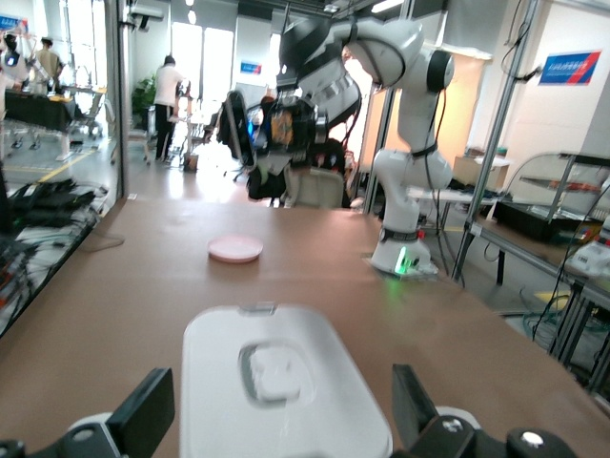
### quick check: point x=515, y=211 or point x=70, y=442 closer to cam?
Point x=70, y=442

### Point x=383, y=162 or point x=376, y=335, farther from camera?
Point x=383, y=162

### Nearer to camera: point x=293, y=430, or point x=126, y=298?
Point x=293, y=430

### Distance from camera to point x=327, y=373: does it exceed 10 inches? True or false?
True

### How far is it from point x=376, y=335 over to point x=70, y=442?
~32.7 inches

### how far is point x=383, y=162 from point x=126, y=298 in real life
~33.2 inches

